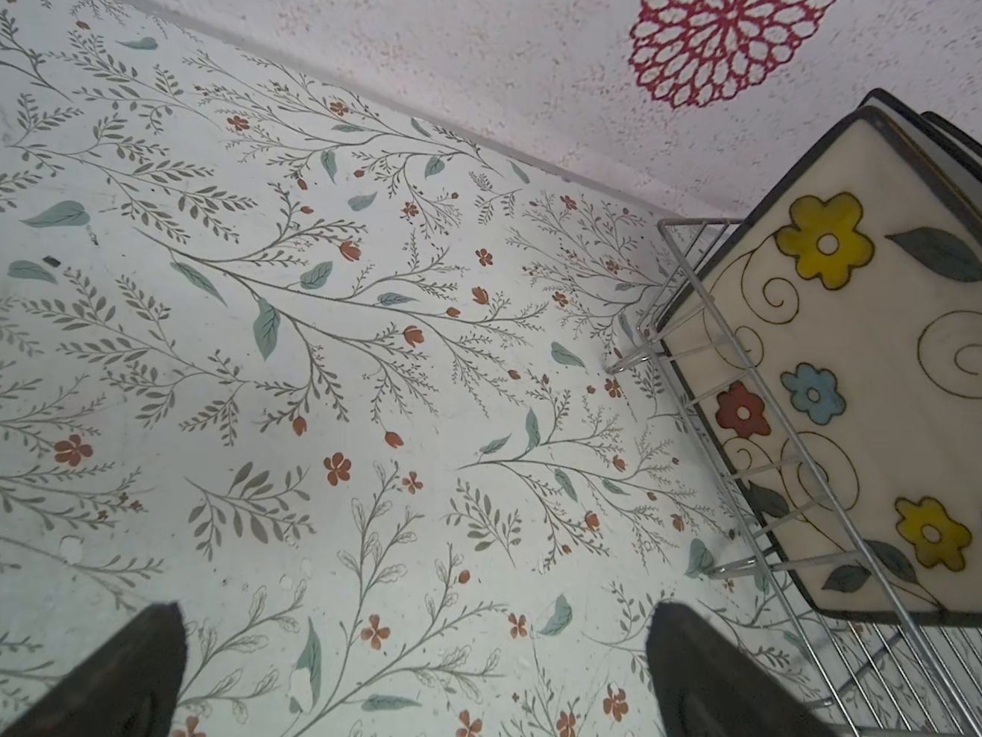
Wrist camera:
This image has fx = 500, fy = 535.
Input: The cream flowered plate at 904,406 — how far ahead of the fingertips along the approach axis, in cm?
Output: 14.5
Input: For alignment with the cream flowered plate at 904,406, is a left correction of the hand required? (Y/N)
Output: N
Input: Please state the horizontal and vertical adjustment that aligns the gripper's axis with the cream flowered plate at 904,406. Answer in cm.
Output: 24.4 to the right / 4.9 down
